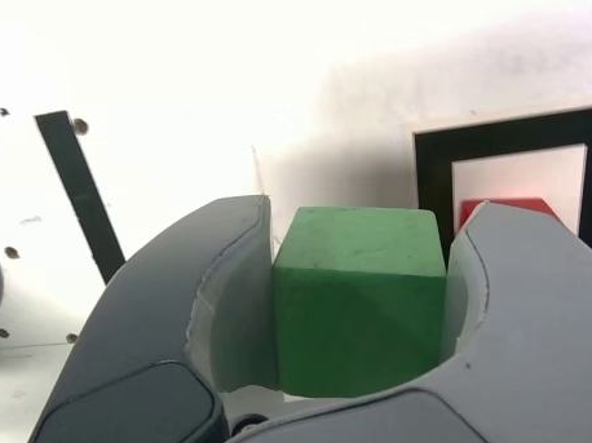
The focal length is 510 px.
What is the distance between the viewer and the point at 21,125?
0.263m

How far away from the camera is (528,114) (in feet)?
0.801

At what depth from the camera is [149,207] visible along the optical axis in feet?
0.918

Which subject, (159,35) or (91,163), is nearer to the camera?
(159,35)

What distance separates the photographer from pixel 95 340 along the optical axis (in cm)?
7.8

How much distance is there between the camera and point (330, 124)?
9.94 inches

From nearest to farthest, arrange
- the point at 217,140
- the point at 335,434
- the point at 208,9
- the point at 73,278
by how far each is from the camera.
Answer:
1. the point at 335,434
2. the point at 208,9
3. the point at 217,140
4. the point at 73,278

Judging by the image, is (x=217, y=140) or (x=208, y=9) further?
(x=217, y=140)

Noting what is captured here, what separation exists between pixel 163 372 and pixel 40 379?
1.102 ft

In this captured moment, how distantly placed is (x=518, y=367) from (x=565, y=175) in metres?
0.222

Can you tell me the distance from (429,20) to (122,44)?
0.468 ft

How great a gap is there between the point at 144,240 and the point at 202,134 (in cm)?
7.5

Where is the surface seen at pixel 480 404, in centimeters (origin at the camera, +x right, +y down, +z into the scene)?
(2.2, 2.2, 6.0)

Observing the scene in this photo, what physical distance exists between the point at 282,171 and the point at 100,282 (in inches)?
5.41

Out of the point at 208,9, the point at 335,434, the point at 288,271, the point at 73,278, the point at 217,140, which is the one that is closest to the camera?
the point at 335,434

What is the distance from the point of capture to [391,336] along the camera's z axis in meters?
0.115

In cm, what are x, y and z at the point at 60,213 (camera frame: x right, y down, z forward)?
(-13.7, -0.4, 28.5)

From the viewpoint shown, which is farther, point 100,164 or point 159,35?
point 100,164

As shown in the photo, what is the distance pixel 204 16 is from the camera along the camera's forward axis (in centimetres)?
23.4

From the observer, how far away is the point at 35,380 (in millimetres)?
350

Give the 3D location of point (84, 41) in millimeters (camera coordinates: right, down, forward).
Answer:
(-102, -87, 242)

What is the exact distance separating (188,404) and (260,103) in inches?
7.92

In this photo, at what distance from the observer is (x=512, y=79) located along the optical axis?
238mm
